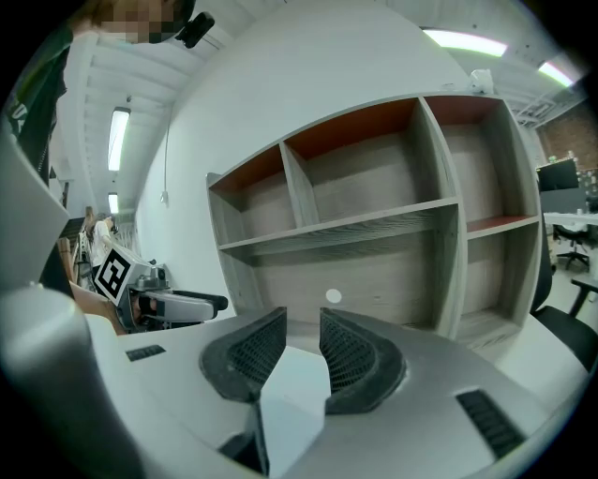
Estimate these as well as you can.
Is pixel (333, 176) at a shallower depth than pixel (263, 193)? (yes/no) yes
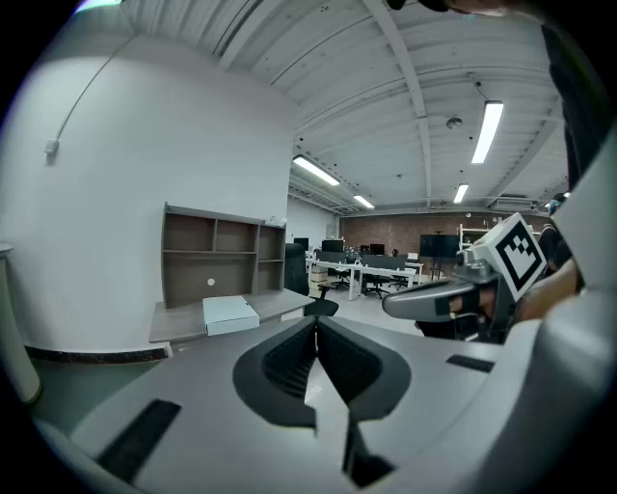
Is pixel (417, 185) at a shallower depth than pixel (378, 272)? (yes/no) no
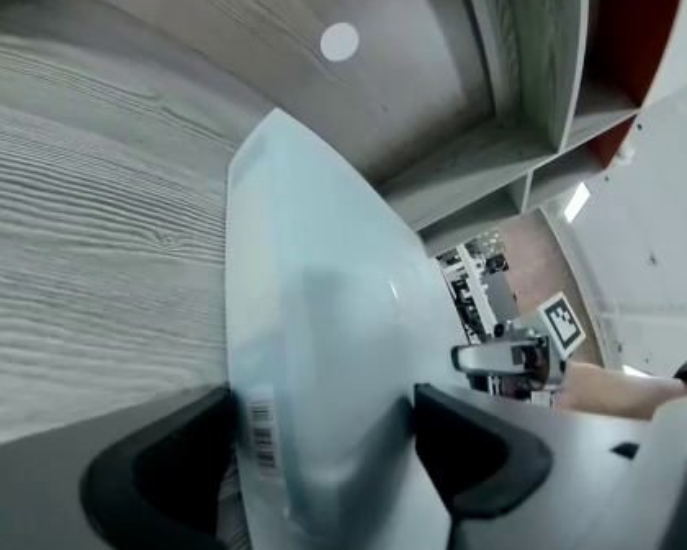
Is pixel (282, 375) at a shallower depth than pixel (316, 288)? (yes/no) yes
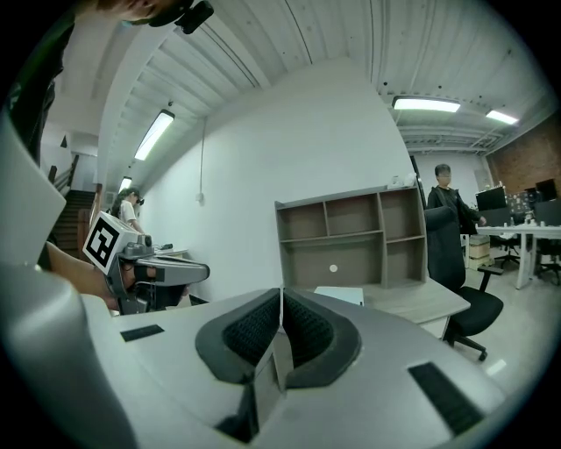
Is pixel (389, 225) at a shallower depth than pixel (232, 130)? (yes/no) yes
